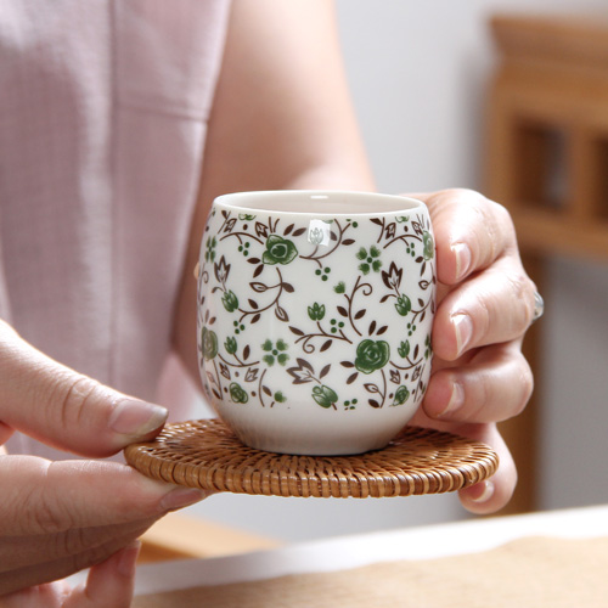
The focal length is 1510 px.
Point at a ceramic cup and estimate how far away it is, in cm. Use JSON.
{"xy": [316, 317], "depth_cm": 45.2}
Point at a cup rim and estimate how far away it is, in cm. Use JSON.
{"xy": [317, 197], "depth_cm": 49.8}
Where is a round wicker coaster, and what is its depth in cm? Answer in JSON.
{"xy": [310, 474], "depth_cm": 43.8}
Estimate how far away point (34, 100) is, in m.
0.654
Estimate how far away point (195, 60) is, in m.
0.700
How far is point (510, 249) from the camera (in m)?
0.543
